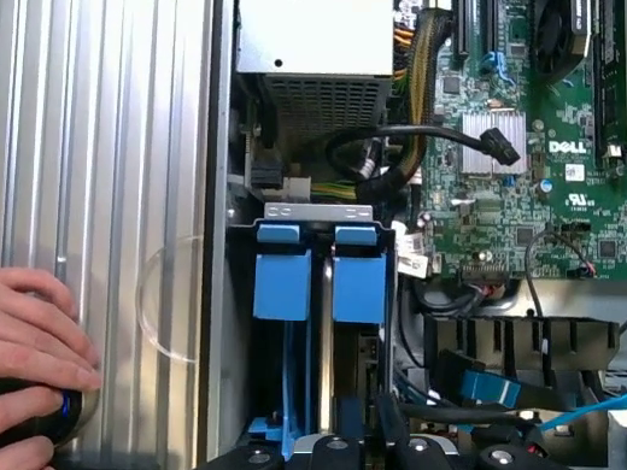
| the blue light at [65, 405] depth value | 33.2 cm |
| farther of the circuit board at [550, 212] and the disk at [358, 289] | the circuit board |
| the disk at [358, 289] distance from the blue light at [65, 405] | 25.2 cm |
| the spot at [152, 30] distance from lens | 37.4 cm |
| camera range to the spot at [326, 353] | 20.1 cm |
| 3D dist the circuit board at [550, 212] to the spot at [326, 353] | 21.8 cm |
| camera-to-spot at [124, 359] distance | 36.1 cm |
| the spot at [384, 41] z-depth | 19.0 cm |
